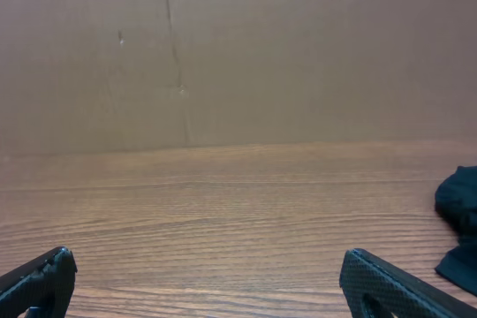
The side-to-side move that centers the gripper on the fabric at (464, 193) is 0.323 m to the right.
